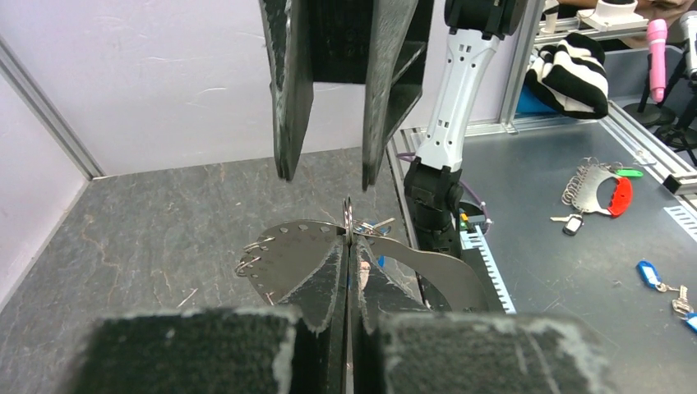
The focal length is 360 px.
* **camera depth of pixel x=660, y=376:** 0.448 m.
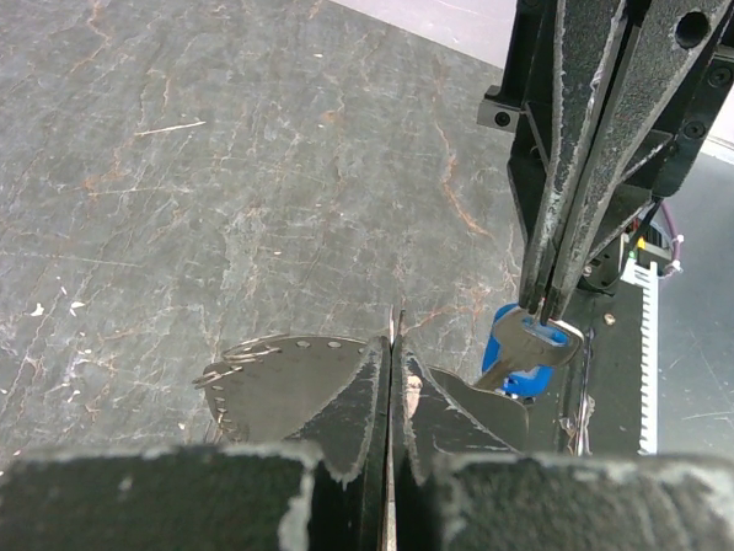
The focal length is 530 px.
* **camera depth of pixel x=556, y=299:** 0.137 m.
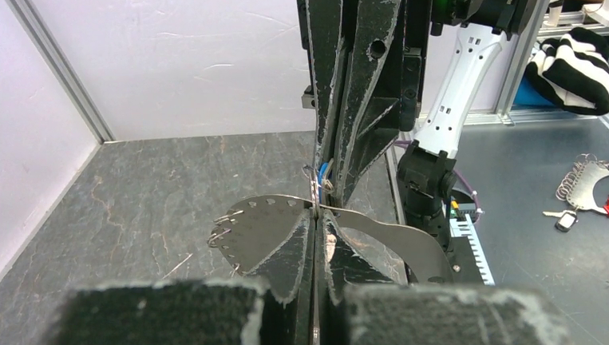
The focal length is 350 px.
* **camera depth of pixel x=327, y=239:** 0.108 m.
